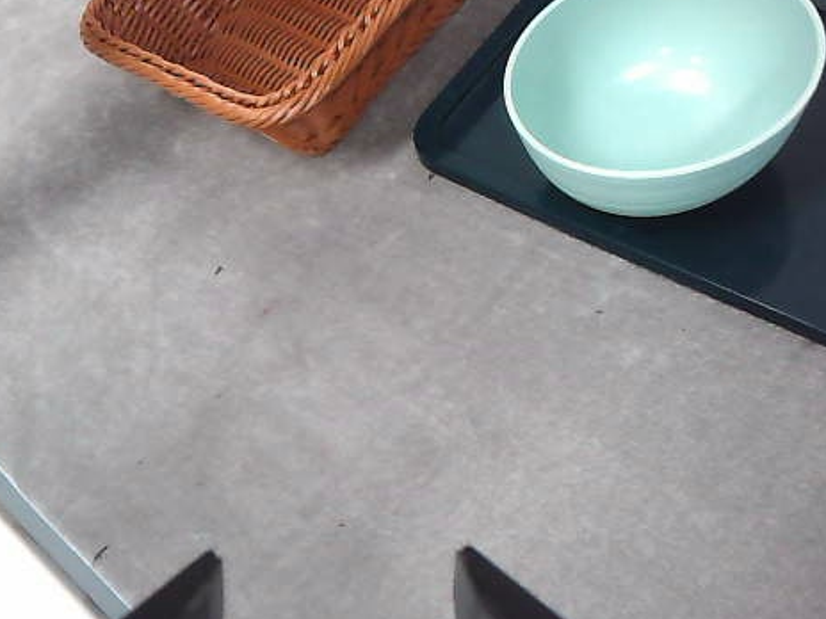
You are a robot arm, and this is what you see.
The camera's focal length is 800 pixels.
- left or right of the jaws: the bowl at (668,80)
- The bowl at (668,80)? right.
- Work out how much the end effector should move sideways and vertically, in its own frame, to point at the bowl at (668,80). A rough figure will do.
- It's 15 cm right and 7 cm up.
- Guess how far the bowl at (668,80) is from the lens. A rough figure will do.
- That's 38 cm.
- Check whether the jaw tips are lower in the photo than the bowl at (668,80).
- Yes.
